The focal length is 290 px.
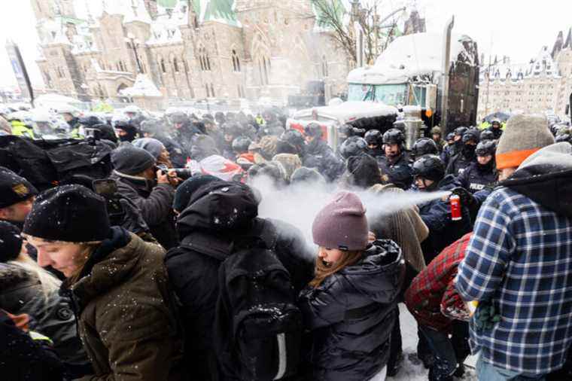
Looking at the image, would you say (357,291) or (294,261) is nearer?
(357,291)

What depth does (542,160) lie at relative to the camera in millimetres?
1480

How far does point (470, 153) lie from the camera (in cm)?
559

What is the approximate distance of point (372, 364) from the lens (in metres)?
1.81

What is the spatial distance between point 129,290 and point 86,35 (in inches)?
2787

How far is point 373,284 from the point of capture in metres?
1.58

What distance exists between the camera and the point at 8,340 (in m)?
1.23

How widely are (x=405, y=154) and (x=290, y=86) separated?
39947 mm

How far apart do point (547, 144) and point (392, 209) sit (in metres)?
1.20

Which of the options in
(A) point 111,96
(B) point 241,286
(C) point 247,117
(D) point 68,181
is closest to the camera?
(B) point 241,286

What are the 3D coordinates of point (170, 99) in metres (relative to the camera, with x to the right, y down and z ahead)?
(-17.53, -13.76, 44.25)

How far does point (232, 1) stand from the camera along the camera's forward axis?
4553 cm

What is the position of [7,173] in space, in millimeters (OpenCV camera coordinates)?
(-2311, -140, 2418)

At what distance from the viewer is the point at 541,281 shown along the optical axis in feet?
4.82

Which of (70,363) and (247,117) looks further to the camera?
(247,117)

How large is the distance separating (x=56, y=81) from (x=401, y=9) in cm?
6096

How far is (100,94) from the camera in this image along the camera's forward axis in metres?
49.4

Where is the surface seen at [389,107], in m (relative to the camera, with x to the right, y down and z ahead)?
(3.78, -3.04, 10.66)

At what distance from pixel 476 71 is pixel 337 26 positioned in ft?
44.9

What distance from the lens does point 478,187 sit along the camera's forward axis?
4559mm

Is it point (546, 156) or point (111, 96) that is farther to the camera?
point (111, 96)

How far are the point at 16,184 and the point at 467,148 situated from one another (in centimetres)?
657

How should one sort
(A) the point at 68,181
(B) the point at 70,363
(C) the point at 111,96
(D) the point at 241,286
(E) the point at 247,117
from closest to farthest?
(D) the point at 241,286
(B) the point at 70,363
(A) the point at 68,181
(E) the point at 247,117
(C) the point at 111,96
